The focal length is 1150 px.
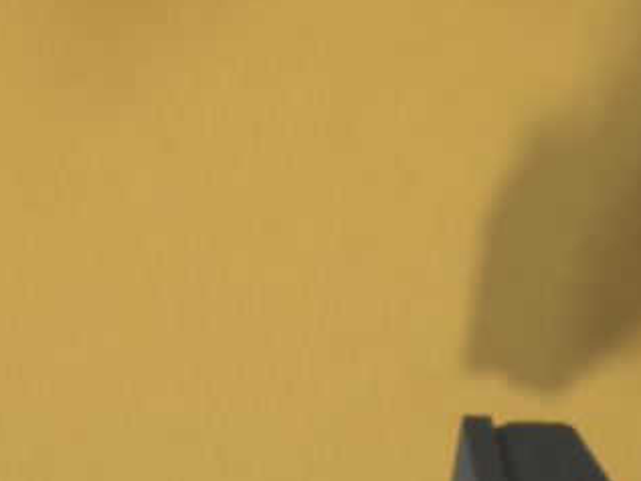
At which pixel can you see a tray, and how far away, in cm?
(253,215), 10.2 cm

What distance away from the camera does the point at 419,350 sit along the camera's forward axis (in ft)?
0.335

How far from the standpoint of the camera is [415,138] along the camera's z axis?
0.097 meters

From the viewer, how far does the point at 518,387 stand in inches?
3.98

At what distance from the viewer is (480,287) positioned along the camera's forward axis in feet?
0.325

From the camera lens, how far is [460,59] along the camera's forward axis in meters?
0.094
